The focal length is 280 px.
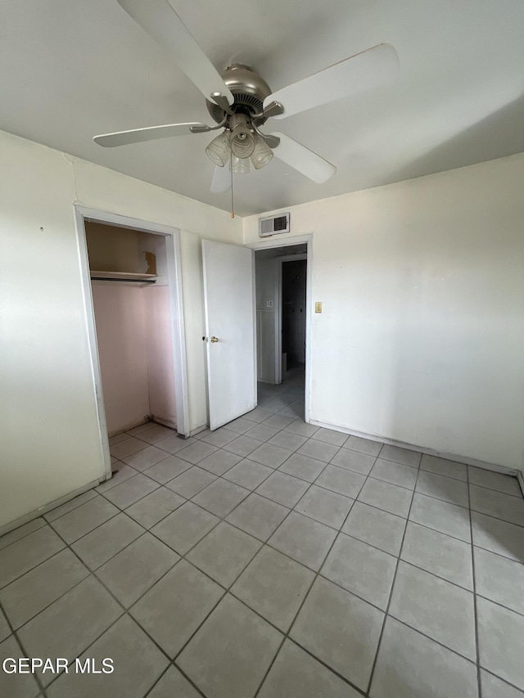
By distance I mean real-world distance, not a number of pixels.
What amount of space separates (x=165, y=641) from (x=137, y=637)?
0.12 meters

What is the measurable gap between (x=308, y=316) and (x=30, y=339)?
2.28m

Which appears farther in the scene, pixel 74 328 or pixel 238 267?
pixel 238 267

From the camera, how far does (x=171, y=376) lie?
299cm

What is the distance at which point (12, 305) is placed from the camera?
1662mm

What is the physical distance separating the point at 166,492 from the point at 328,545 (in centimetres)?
116

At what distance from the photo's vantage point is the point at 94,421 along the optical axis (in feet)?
6.84

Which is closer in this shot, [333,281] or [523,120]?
[523,120]

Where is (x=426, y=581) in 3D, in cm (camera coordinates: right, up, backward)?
(81, -114, -137)

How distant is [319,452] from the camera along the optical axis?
2537 mm

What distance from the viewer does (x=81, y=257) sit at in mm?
1924

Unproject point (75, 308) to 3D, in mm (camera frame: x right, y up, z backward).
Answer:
(-1280, 276, -1924)

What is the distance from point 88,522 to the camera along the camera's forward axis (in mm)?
1770

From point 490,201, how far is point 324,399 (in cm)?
210

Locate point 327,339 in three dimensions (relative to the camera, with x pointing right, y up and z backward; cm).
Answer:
(66, 10, -286)

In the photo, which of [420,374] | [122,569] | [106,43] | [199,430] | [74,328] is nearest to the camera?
[106,43]

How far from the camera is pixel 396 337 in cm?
248

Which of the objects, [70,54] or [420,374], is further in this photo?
[420,374]

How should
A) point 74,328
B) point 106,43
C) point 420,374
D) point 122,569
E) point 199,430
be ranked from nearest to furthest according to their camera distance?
point 106,43, point 122,569, point 74,328, point 420,374, point 199,430

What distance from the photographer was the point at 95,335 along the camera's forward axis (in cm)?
204

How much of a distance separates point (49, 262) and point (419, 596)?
8.99 ft

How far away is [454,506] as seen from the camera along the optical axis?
1854 millimetres

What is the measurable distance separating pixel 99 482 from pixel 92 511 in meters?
0.30
